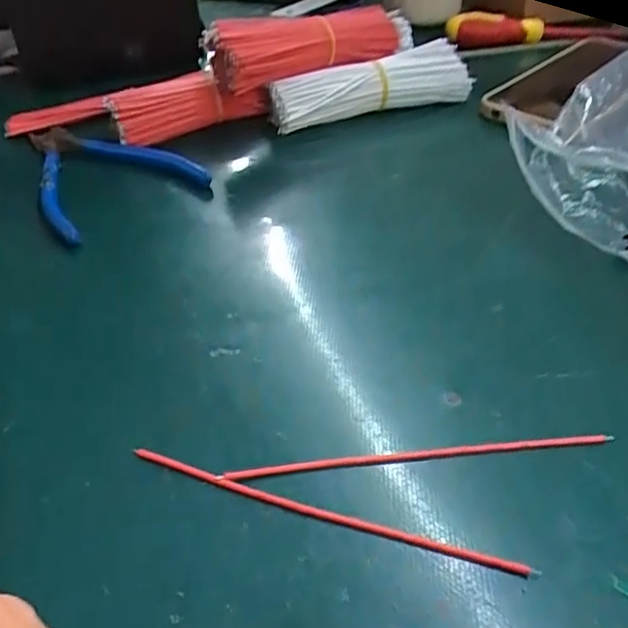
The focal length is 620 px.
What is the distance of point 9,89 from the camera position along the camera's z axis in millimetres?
564

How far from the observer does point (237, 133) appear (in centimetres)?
44.1

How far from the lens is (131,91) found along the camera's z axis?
41.7 centimetres

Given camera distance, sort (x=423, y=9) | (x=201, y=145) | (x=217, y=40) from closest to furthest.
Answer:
(x=217, y=40)
(x=201, y=145)
(x=423, y=9)

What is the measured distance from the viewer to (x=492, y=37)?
53.6 centimetres

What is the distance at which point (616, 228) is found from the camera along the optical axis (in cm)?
33.1

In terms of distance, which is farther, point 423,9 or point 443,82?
point 423,9

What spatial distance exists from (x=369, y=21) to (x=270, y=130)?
4.62 inches

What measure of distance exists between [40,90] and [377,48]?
28.1 centimetres

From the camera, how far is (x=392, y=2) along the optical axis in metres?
0.515

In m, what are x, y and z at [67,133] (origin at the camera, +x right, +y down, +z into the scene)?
(-0.175, -0.128, 0.441)

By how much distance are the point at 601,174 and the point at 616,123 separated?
0.056 m

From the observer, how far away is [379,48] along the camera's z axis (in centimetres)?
46.5

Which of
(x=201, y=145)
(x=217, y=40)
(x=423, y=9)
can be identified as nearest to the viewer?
(x=217, y=40)

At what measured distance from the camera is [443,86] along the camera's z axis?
45.0 cm

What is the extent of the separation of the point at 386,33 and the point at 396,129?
0.231 ft

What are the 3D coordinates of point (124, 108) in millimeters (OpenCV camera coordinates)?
(-126, -136, 412)

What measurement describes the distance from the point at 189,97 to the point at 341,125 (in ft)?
0.354

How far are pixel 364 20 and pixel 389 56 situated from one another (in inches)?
1.30

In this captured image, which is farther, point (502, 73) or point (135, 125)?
point (502, 73)

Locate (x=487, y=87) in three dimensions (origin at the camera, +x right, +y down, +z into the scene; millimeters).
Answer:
(124, -162, 444)

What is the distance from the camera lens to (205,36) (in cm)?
38.9
